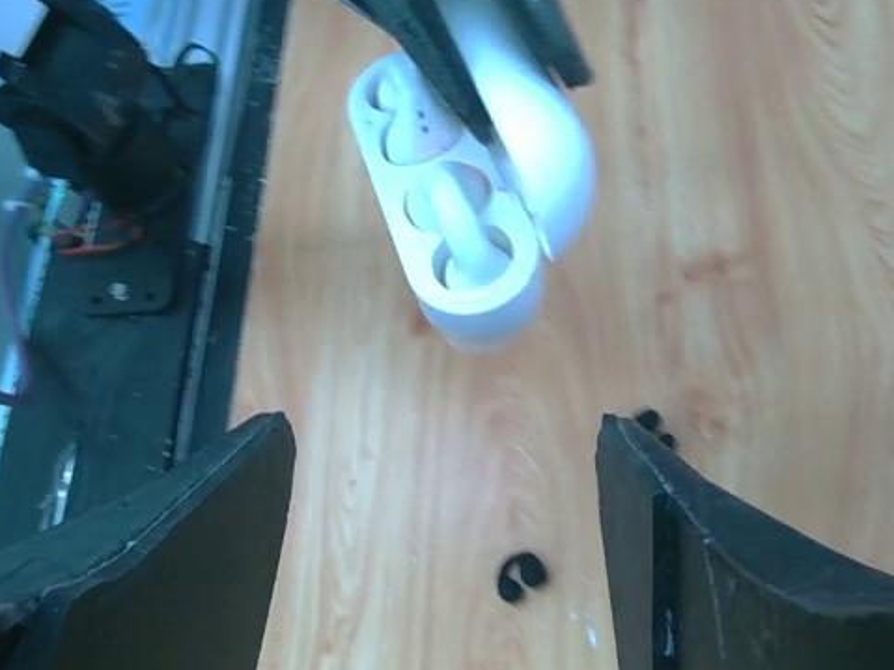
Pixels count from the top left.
[INFO] the black earbud seen at (532, 570) fingertip range: 27.8 cm
